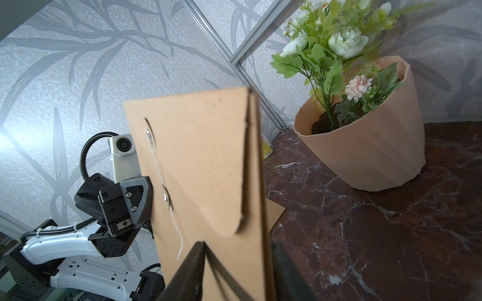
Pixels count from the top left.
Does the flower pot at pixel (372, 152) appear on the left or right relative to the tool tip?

right

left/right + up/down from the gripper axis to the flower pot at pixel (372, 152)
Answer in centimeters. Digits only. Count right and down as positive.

[22.4, 3.8]

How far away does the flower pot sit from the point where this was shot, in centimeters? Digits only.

27.9

